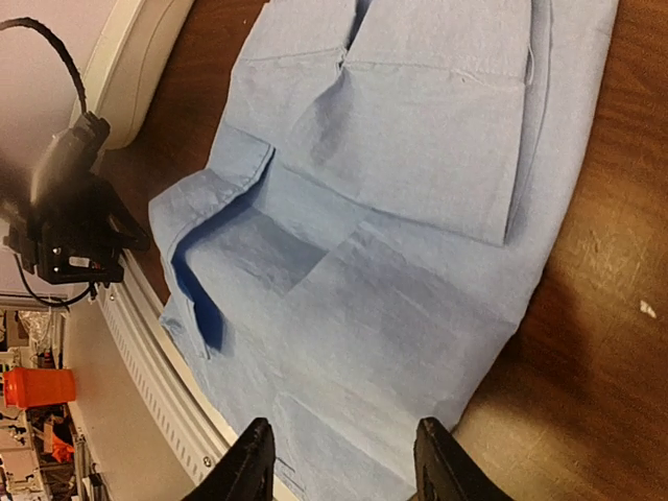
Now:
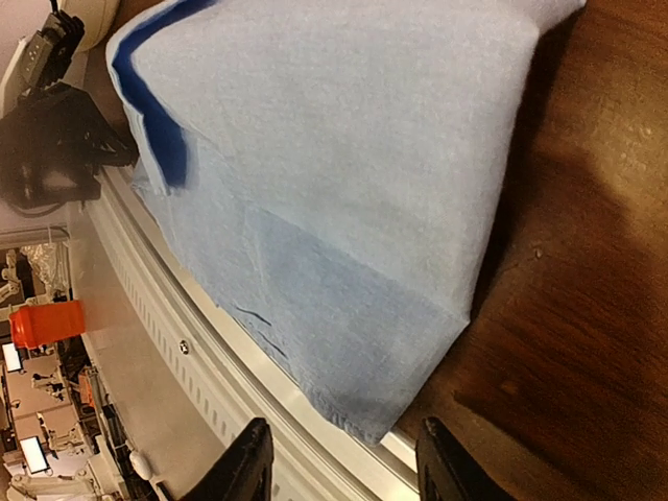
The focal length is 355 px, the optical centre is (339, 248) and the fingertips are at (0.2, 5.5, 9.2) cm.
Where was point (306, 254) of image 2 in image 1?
[323, 437]
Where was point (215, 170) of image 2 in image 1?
[251, 355]
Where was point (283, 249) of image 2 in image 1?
[306, 430]
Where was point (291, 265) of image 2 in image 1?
[312, 442]
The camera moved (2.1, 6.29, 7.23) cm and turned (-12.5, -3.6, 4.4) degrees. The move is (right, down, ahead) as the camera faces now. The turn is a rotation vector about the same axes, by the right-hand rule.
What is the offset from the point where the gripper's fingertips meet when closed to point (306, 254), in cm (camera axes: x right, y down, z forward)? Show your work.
In image 1: (323, 437)
Lens distortion: too large to triangulate
Estimated depth ≈ 12.1 cm
Right of the camera = (x - centre x) * depth / focal length = (306 - 339) * 12.1 / 355 = -1.1 cm
Down from the camera = (y - centre y) * depth / focal length = (254 - 248) * 12.1 / 355 = 0.2 cm
From the fingertips = (right, down, depth) - fingertips = (-1.1, 0.2, 12.1) - (0.2, 5.5, 9.2) = (-1.3, -5.3, 2.9) cm
If I closed now, would that point be between the fingertips? no
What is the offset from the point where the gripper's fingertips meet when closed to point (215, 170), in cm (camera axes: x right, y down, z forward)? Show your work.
In image 1: (251, 355)
Lens distortion: too large to triangulate
Estimated depth ≈ 16.2 cm
Right of the camera ≈ -6.0 cm
Down from the camera ≈ -3.8 cm
From the fingertips = (right, down, depth) - fingertips = (-6.0, -3.8, 16.2) - (0.2, 5.5, 9.2) = (-6.2, -9.3, 7.0) cm
If I closed now, would that point be between the fingertips? no
